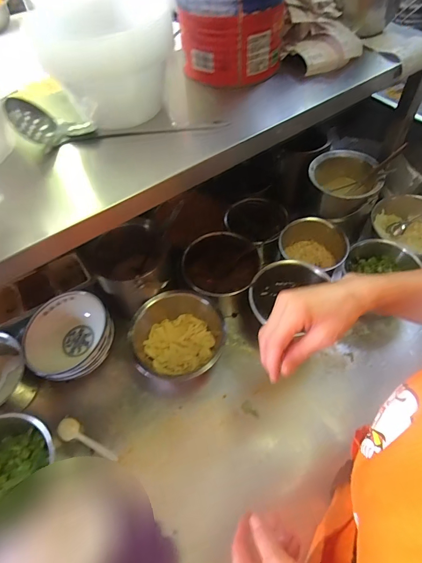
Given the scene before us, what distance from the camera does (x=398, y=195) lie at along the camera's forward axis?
0.74 meters

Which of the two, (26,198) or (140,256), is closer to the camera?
(26,198)

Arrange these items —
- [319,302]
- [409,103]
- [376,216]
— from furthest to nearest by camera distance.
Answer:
[376,216] → [409,103] → [319,302]

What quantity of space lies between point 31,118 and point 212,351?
468 millimetres

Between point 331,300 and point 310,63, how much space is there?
0.36 meters

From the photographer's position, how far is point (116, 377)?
65.5 centimetres

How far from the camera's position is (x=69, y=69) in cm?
37.7

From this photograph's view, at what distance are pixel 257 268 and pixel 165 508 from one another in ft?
1.45

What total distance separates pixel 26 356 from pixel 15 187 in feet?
1.00

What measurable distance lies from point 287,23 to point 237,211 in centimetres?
35.5

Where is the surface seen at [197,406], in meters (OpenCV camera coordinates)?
(-0.024, 0.227, 0.608)

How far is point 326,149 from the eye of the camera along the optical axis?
754mm

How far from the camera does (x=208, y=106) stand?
1.626 feet

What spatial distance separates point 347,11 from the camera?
0.52 m

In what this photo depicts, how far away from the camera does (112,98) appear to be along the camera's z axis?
0.41 metres

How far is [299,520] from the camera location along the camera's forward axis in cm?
53.7

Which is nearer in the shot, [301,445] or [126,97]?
[126,97]

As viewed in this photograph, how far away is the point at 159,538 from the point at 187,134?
56.9 cm

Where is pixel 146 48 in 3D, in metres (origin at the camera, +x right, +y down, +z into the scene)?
(-0.071, -0.259, 0.373)

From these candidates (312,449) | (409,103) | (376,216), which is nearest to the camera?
(312,449)

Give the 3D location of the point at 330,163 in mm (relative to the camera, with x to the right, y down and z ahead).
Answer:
(273, -268, 764)

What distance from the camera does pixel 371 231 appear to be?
751 millimetres

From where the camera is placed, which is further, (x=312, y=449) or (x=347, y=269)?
(x=347, y=269)
